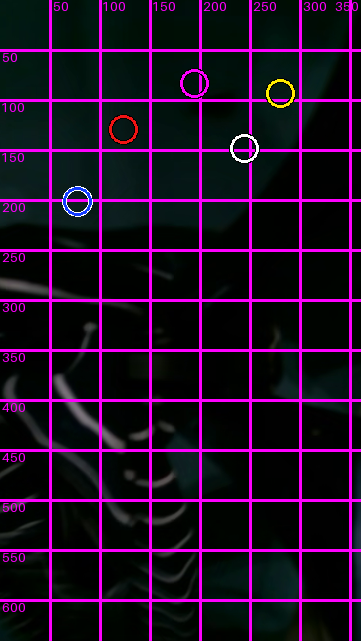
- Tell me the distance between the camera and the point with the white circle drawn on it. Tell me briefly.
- Close to 6.8 in.
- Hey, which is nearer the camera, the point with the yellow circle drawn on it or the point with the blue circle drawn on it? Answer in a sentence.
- It looks like the point with the yellow circle drawn on it is nearer.
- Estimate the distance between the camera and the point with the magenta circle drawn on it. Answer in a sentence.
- The point with the magenta circle drawn on it sits about 6.5 in away.
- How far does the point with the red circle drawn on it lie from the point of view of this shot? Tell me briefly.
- Around 6.9 in.
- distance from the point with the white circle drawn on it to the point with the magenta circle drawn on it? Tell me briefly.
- Around 1.4 in, point to point.
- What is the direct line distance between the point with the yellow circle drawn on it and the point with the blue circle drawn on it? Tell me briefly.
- approx 4.1 in
